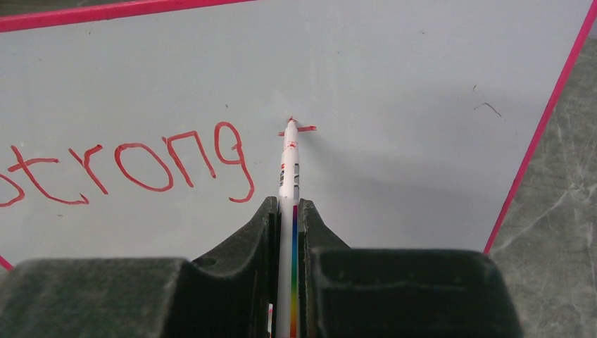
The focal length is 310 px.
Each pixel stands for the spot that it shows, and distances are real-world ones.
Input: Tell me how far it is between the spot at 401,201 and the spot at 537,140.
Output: Just about 4.2 inches.
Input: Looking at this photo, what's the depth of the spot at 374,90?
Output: The camera is 7.3 inches from the spot at 374,90.
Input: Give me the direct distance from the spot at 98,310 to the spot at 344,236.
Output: My estimate is 9.6 inches.
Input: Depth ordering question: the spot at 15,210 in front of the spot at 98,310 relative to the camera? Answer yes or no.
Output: no
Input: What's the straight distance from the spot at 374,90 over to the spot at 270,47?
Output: Just about 2.6 inches.
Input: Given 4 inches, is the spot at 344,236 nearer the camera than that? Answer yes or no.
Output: no
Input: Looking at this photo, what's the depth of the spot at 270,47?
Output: Roughly 6.4 inches from the viewpoint.
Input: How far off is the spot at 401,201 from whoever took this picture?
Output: Looks like 9.6 inches.
